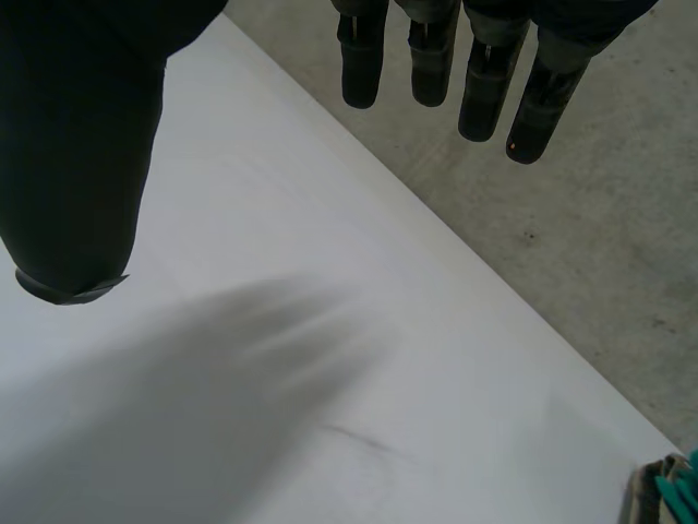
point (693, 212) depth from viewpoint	550 mm
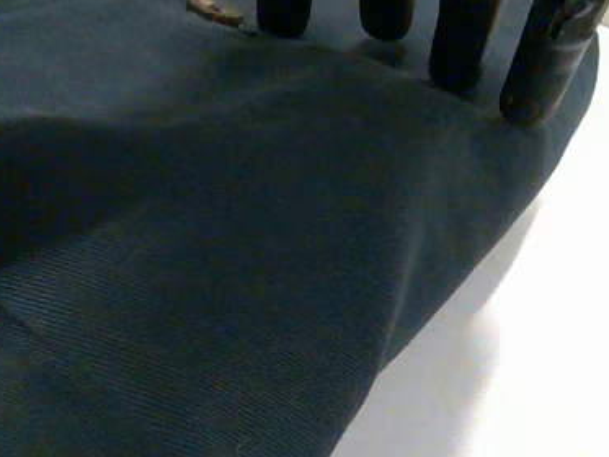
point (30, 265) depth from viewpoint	92 mm
